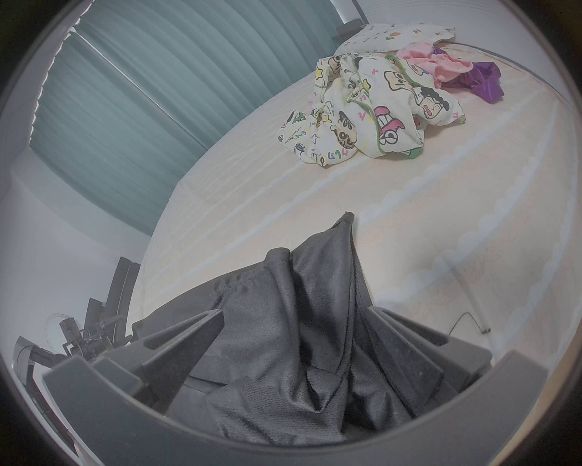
depth to the spot at x=324, y=341: 10 cm
range to the spot at x=328, y=238: 14 cm
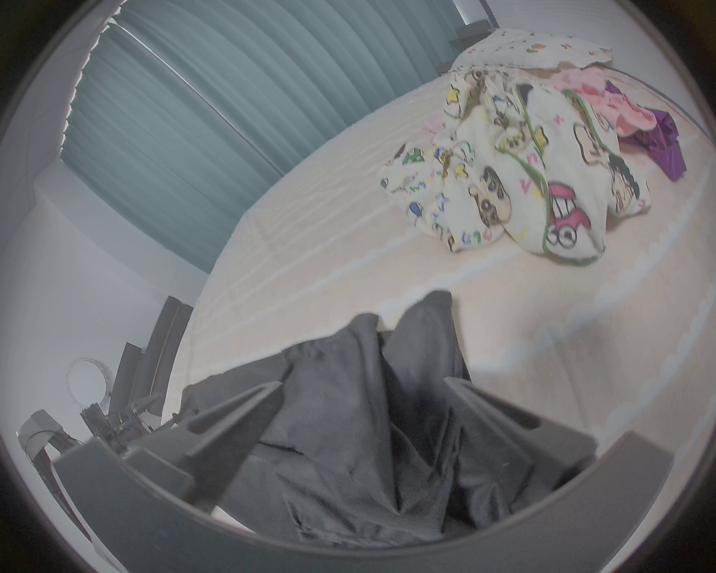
depth to the spot at x=428, y=271: 18 cm
range to the spot at x=182, y=245: 167 cm
